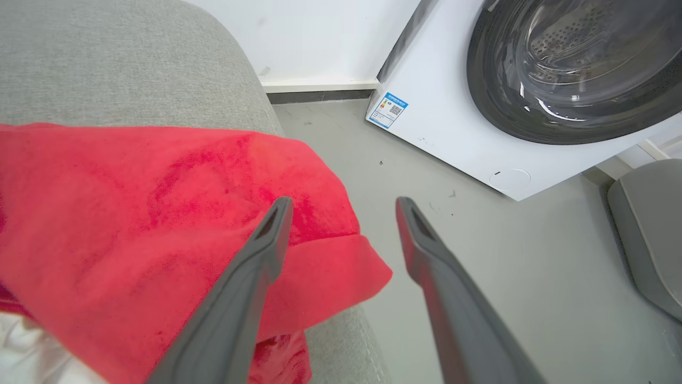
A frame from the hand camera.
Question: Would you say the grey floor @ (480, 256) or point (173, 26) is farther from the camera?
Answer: the grey floor @ (480, 256)

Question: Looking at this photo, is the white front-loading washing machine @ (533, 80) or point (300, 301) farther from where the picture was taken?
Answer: the white front-loading washing machine @ (533, 80)

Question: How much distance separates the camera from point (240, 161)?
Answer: 16 cm

